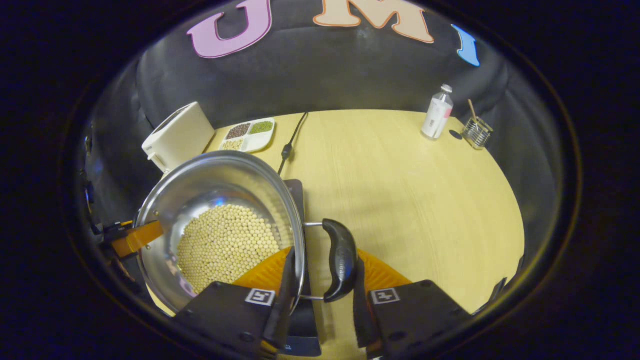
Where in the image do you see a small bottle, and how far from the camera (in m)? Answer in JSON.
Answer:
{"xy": [437, 112], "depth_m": 0.297}

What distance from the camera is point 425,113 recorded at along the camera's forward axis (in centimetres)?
47.4

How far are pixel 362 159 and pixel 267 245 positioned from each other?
10.52 inches

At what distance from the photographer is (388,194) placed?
281 millimetres

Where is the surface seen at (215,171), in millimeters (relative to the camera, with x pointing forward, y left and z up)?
(195, 152, 20)

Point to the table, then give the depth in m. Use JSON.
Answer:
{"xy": [400, 189], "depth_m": 0.286}

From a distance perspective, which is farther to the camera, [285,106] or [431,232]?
[285,106]

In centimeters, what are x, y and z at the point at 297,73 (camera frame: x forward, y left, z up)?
(34.5, 6.5, 34.8)

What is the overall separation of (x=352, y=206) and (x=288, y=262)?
184mm

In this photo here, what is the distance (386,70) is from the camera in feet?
1.091

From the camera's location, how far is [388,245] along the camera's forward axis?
223 millimetres

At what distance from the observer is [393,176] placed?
0.306 metres

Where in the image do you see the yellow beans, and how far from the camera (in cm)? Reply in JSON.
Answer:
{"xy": [225, 245], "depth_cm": 18.7}

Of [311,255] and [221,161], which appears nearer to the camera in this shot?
[221,161]

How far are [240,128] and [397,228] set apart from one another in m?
0.489

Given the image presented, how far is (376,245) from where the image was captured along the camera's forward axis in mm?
225

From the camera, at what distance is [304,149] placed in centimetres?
36.7

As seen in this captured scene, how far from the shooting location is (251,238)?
195mm

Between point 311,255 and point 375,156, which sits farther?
point 375,156

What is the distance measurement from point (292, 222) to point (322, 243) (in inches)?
4.83

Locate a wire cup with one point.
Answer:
(476, 132)
